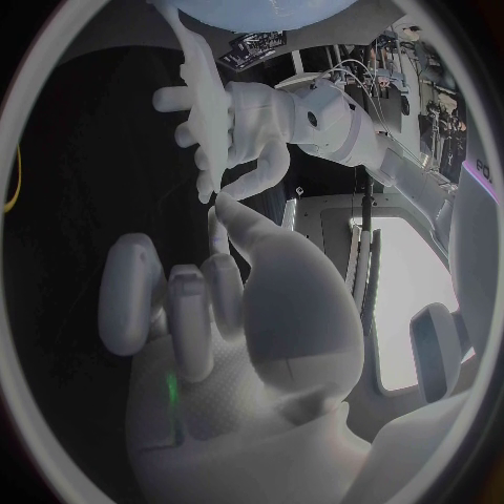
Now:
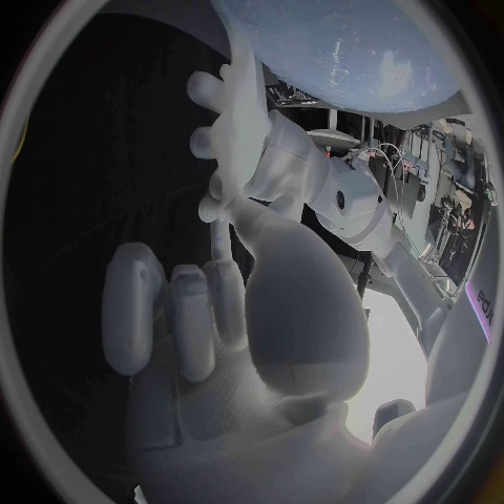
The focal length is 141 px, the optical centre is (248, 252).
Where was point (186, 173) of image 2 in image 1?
[170, 173]
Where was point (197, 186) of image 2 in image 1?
[184, 180]
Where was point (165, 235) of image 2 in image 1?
[167, 238]
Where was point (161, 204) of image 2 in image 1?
[155, 211]
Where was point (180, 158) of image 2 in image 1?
[160, 161]
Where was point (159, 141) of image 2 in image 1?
[135, 155]
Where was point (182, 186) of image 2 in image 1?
[169, 186]
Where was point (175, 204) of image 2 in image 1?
[168, 205]
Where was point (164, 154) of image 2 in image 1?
[144, 165]
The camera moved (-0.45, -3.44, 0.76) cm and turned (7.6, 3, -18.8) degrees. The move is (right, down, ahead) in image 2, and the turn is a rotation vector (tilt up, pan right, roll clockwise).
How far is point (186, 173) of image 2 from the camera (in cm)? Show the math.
Match in image 1: (170, 173)
Lens distortion: too large to triangulate
Depth by eye: about 53.6 cm
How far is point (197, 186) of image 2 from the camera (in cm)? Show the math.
Match in image 1: (184, 180)
Lens distortion: too large to triangulate
Depth by eye: about 61.4 cm
